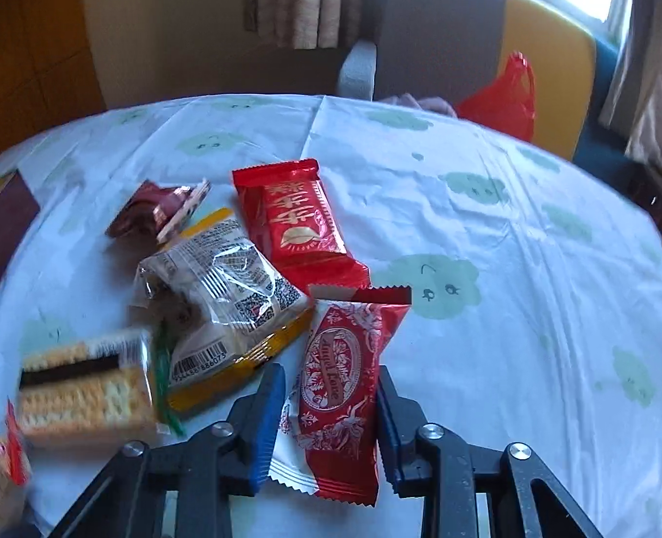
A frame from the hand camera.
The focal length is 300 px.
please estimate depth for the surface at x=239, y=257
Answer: 12.8 cm.
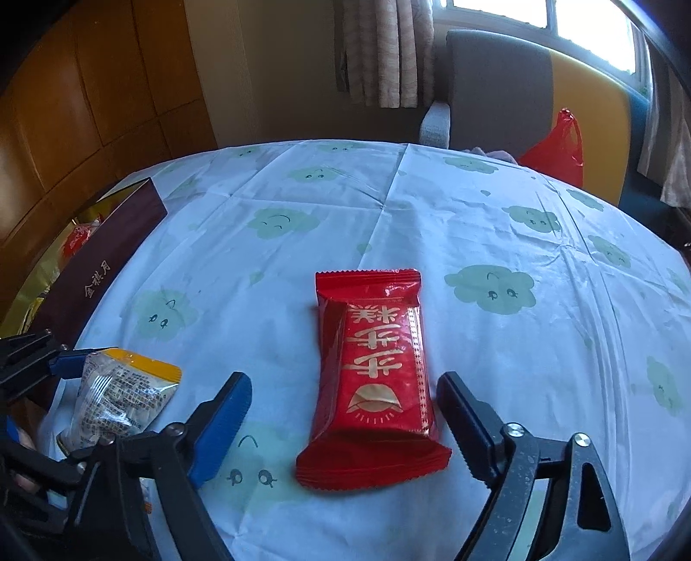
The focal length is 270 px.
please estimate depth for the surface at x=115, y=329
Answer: 15.2 cm.
